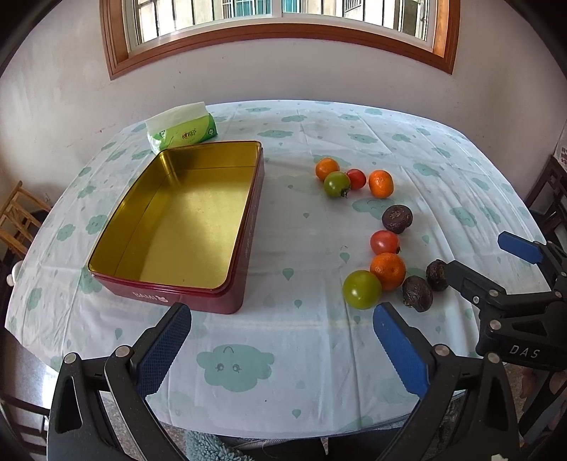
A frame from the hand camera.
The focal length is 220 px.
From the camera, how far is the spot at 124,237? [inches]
That's 9.2 inches.
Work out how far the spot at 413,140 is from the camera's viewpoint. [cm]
42.8 centimetres from the camera.
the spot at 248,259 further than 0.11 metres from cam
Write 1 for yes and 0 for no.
1
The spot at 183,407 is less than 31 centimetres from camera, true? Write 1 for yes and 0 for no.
1
